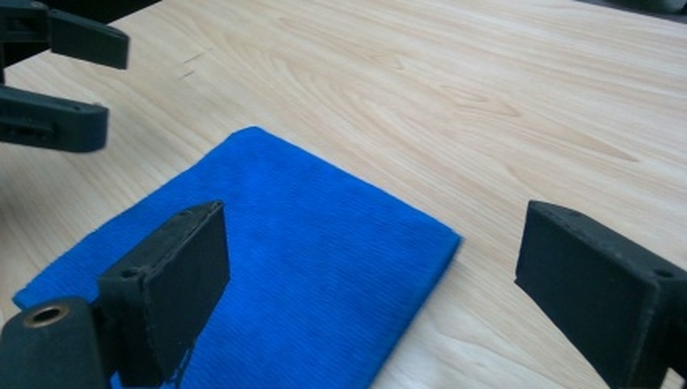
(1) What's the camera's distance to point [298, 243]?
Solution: 174 millimeters
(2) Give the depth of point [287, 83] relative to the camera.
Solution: 287 millimeters
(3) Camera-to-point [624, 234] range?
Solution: 180 millimeters
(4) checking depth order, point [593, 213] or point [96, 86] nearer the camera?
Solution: Point [593, 213]
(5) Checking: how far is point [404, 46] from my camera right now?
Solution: 308 millimeters
